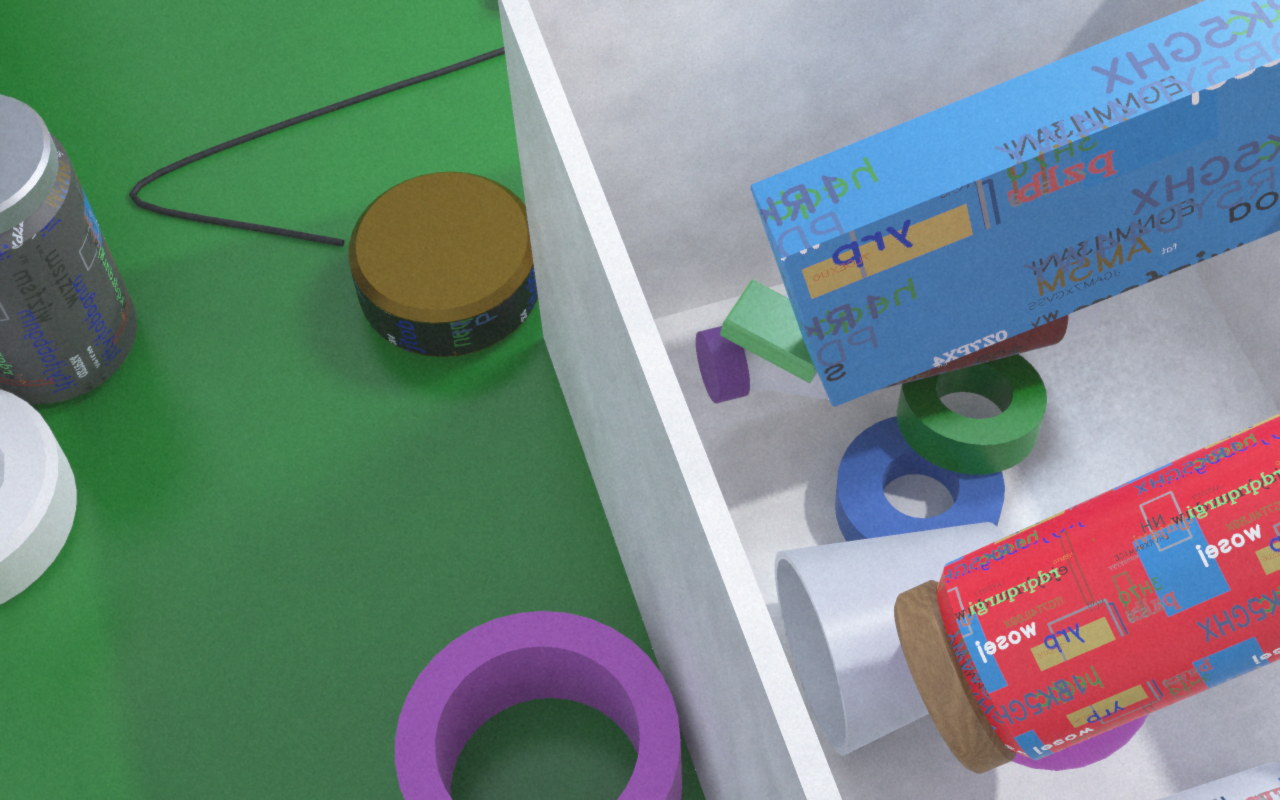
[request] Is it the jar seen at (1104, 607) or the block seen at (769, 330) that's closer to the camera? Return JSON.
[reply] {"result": "jar"}
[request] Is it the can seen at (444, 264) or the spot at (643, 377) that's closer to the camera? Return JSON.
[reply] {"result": "spot at (643, 377)"}
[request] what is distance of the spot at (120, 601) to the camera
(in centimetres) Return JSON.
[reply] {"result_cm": 79.2}
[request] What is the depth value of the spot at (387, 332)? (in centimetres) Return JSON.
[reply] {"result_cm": 84.7}
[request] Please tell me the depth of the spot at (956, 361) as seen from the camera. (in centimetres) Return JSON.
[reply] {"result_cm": 76.7}
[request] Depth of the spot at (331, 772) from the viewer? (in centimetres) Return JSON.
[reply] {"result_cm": 74.8}
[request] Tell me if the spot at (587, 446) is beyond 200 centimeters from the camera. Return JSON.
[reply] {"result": false}
